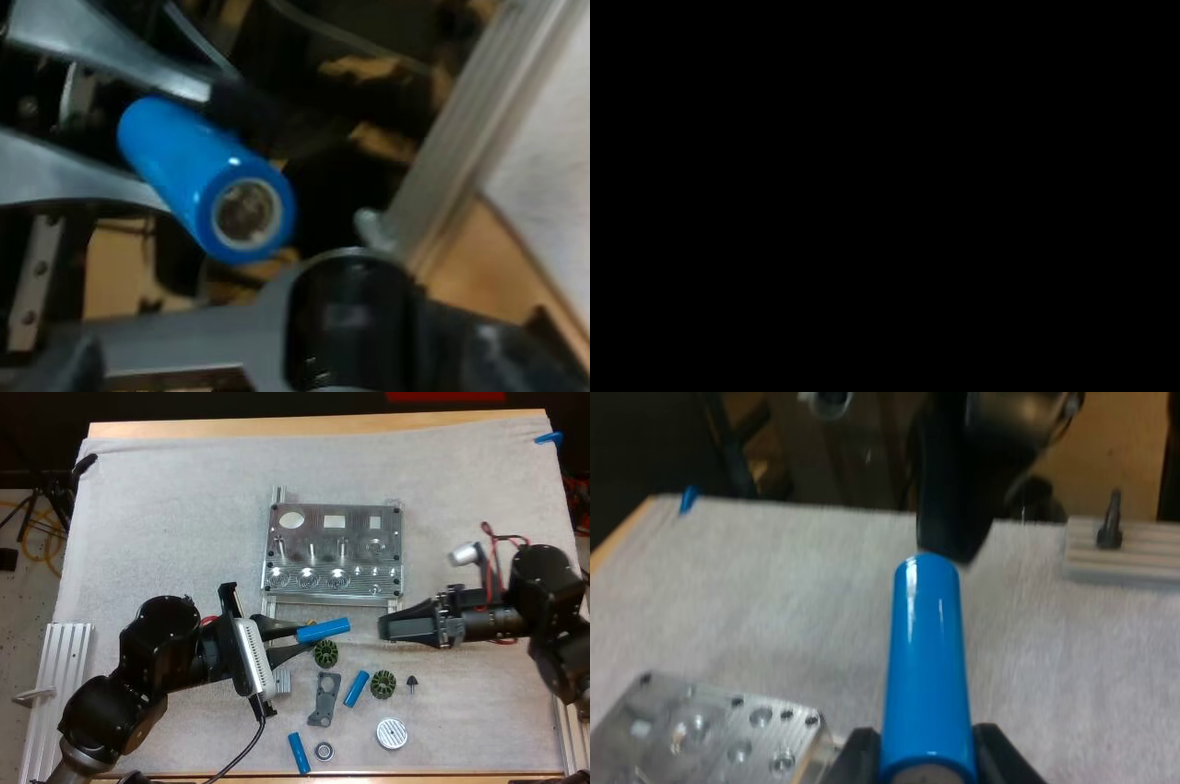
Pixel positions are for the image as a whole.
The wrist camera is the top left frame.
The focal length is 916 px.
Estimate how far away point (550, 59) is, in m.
0.65
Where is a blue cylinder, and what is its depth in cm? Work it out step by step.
Pixel: (199, 172)
Opposite edges: (168, 208), (243, 144)
Size in the image = √((243 − 168)² + (208 − 144)²) = 99 px
Actual size ≈ 2.0 cm
Depth = focal length × actual size ÷ size in the image = 916 × 2.0 ÷ 99 = 18.5 cm
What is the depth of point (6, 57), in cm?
25.0
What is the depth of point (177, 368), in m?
0.56
